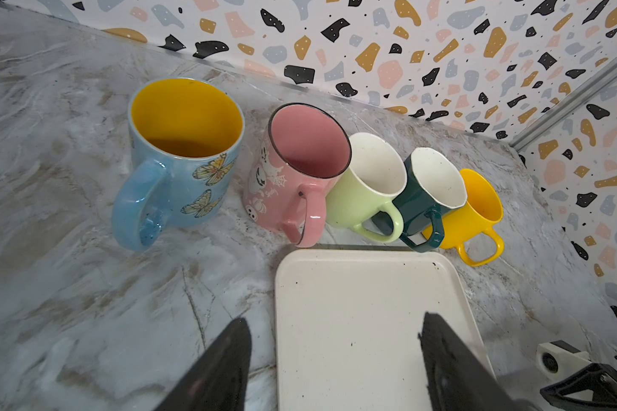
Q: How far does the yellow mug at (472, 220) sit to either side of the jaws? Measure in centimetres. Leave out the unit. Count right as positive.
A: +18.1
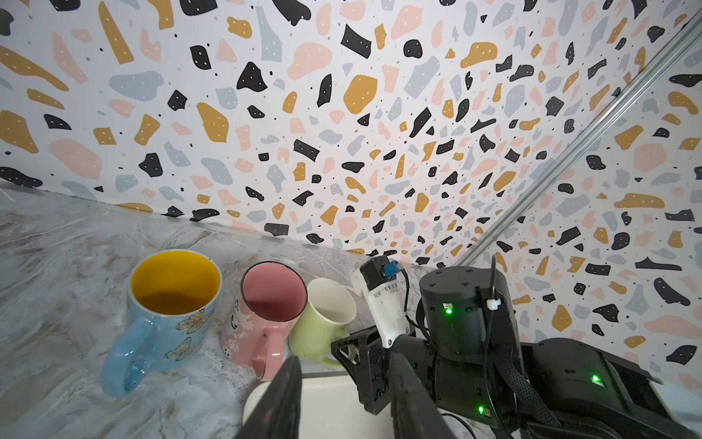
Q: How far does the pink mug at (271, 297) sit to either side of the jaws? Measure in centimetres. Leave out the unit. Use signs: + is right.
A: -10.8
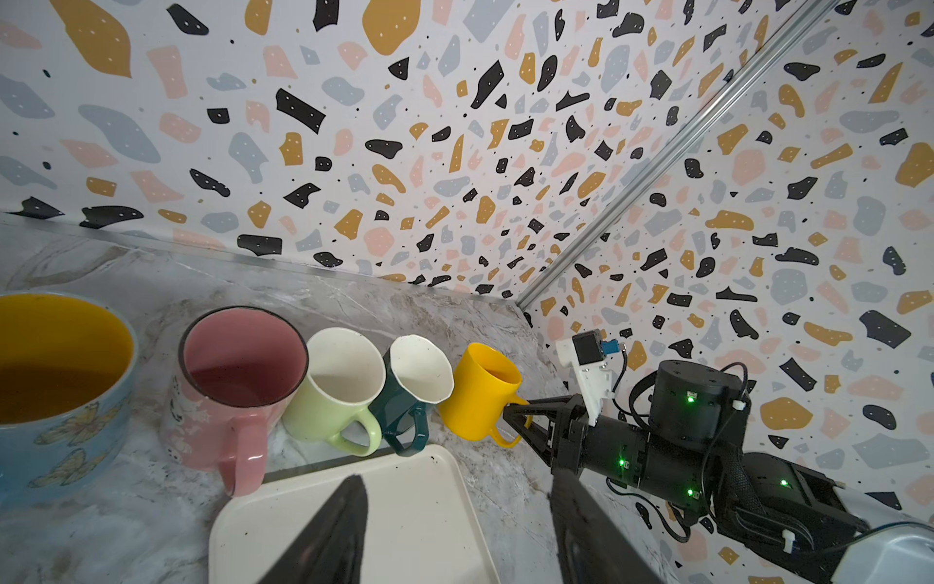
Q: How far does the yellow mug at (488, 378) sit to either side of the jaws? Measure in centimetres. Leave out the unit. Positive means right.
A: +3.6
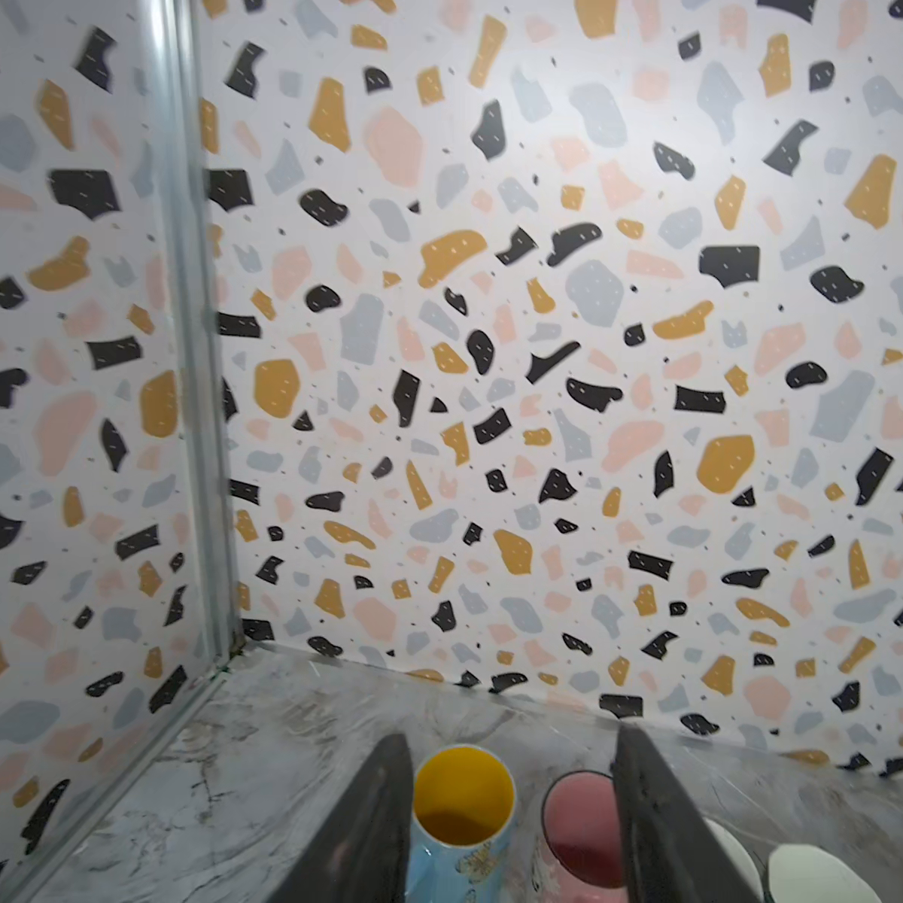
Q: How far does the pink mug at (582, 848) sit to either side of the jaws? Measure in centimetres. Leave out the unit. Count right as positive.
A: +6.0
